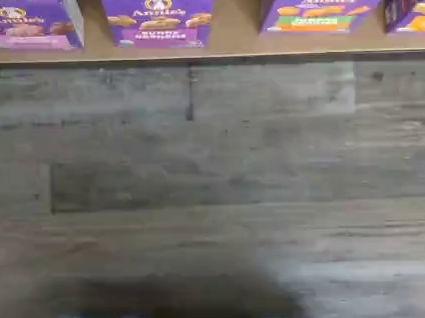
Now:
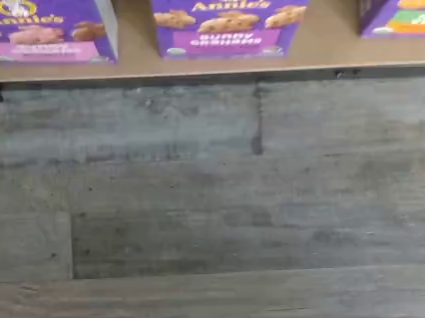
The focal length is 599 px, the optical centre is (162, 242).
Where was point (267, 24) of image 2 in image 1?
[187, 25]
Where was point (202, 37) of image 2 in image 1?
[143, 33]
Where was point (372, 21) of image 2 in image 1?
[265, 22]
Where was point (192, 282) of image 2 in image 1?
[140, 215]
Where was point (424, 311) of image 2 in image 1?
[308, 236]
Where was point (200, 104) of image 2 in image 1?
[146, 82]
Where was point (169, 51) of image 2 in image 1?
[121, 42]
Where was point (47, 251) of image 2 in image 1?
[32, 192]
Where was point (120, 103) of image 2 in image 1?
[86, 80]
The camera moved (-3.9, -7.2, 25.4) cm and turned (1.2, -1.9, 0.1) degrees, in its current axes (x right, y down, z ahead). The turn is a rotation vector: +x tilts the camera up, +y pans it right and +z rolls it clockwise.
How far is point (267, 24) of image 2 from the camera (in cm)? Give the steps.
Match in image 1: (187, 25)
Lens distortion: small
Corrected for the turn = (187, 25) rotated by (-1.2, 1.9, -0.1) degrees = (206, 39)
Shift in x = 206 - 267 = -61 px
Pixels from centre = 206 - 162 = 44 px
Depth = (focal length * move right - pixels from centre * move ahead) / shift = (599 * (-3.9) - 44 * 25.4) / (-61) = (-2336.1 - 1117.6) / (-61) = -3453.7 / (-61) = 56.6 cm
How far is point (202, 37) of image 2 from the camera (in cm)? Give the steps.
Match in image 1: (143, 33)
Lens distortion: small
Corrected for the turn = (143, 33) rotated by (-1.2, 1.9, -0.1) degrees = (163, 47)
Shift in x = 163 - 202 = -39 px
Pixels from centre = 163 - 162 = 1 px
Depth = (focal length * move right - pixels from centre * move ahead) / shift = (599 * (-3.9) - 1 * 25.4) / (-39) = (-2336.1 - 25.4) / (-39) = -2361.5 / (-39) = 60.6 cm
